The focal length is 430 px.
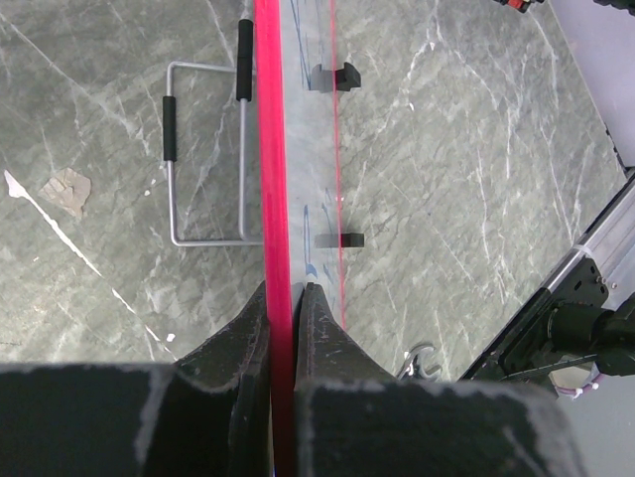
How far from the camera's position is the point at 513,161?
1.700 feet

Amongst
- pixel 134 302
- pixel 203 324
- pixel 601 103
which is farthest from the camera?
pixel 601 103

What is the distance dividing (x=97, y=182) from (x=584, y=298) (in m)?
0.589

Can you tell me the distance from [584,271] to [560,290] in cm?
5.3

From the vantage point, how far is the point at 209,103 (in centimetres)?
36.8

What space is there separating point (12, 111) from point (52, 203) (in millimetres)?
71

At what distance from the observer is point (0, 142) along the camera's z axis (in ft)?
1.002

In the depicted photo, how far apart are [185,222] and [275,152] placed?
0.911 feet

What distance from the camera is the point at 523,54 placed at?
522mm

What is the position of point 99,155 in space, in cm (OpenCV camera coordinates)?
(-17.1, -6.5, 33.3)

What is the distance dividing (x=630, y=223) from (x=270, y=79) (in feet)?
2.250

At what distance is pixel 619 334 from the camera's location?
439 millimetres

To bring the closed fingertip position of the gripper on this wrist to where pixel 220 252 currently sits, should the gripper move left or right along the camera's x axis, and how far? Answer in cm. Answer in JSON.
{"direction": "left", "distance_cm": 7.6}

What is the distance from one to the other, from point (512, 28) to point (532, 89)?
77mm

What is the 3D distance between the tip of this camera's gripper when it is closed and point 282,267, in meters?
0.048

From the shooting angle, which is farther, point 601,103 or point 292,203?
point 601,103

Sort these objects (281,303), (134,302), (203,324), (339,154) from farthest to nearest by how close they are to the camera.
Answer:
(339,154)
(203,324)
(134,302)
(281,303)

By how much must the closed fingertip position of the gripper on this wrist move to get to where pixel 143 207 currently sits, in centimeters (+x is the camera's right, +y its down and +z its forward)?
(-13.4, -4.4, 19.8)

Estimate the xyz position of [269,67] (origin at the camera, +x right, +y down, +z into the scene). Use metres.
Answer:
(-0.011, -0.040, 0.101)

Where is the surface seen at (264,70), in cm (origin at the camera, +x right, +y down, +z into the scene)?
(-1.3, -4.0, 10.1)

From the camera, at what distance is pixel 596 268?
57.7 cm

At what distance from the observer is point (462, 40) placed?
1.583ft

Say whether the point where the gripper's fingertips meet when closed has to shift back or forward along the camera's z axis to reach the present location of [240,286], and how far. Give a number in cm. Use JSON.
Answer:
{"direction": "forward", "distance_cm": 23.3}

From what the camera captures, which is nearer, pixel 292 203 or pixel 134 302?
pixel 292 203

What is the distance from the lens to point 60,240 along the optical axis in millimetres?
322

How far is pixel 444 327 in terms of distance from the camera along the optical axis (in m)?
0.479
